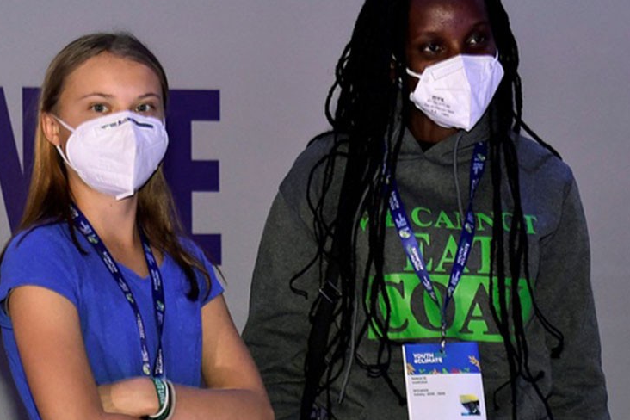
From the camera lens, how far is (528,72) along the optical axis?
436 centimetres

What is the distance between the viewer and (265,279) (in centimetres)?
245

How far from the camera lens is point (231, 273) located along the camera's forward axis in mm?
4141

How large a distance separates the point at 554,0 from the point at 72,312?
9.26 feet

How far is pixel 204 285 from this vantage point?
2327mm

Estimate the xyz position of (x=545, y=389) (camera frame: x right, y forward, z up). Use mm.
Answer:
(452, 2361, -353)

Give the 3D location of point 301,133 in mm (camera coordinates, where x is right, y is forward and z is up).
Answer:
(-47, 4209, 268)

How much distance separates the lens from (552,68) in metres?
4.38

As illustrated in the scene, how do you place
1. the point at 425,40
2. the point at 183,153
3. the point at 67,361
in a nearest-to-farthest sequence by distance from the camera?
the point at 67,361
the point at 425,40
the point at 183,153

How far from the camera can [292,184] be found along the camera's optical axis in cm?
247

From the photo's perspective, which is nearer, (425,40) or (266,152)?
(425,40)

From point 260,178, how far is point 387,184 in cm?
181

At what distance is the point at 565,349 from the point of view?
2.45 meters

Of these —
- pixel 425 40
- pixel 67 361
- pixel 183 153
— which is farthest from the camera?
pixel 183 153

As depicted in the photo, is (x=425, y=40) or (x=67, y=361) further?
(x=425, y=40)

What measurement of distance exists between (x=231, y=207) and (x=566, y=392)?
6.24 ft

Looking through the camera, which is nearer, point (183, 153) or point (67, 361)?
point (67, 361)

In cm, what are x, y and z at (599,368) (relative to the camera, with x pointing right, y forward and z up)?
(58, 246, -32)

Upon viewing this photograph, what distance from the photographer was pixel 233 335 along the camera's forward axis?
2.34 metres

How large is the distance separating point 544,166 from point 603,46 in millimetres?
2078

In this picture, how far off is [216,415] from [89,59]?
2.35ft

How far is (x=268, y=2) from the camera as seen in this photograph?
13.7 ft

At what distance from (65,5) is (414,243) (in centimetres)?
212
